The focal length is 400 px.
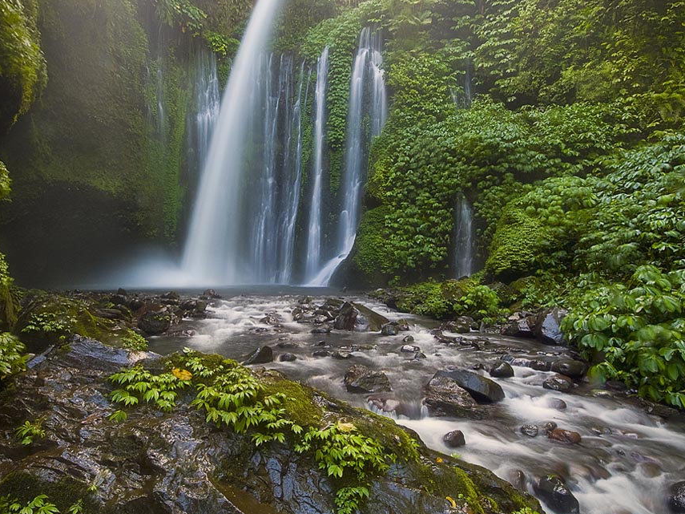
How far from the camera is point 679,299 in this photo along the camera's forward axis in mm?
4303

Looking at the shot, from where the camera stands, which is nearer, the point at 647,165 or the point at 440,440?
the point at 440,440

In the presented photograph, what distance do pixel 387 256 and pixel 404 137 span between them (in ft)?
13.5

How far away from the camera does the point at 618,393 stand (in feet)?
15.3

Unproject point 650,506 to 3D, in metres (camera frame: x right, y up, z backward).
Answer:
(2.22, -1.78, -3.04)

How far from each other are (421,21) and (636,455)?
1494cm

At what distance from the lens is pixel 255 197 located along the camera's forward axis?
16244 millimetres

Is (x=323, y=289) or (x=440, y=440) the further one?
(x=323, y=289)

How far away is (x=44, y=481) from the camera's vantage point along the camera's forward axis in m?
1.95

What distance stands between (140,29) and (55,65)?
344 centimetres

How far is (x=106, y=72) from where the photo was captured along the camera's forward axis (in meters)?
12.2

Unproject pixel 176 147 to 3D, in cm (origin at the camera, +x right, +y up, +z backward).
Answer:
(-646, 427, -1498)

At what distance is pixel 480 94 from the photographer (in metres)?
13.1

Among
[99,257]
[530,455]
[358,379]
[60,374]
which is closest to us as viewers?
[60,374]

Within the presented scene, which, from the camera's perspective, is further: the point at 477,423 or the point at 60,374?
the point at 477,423

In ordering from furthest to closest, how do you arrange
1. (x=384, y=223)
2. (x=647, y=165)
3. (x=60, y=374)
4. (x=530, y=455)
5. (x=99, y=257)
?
(x=99, y=257) → (x=384, y=223) → (x=647, y=165) → (x=530, y=455) → (x=60, y=374)

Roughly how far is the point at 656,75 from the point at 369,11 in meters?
10.5

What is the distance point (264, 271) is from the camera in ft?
51.6

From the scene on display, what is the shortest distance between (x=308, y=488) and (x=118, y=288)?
13162mm

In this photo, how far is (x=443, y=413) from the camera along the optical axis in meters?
4.21

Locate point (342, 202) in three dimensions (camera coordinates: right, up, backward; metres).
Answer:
(-0.02, 2.11, -14.80)

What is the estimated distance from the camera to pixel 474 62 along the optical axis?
13380 mm

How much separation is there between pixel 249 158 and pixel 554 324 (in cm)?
1311
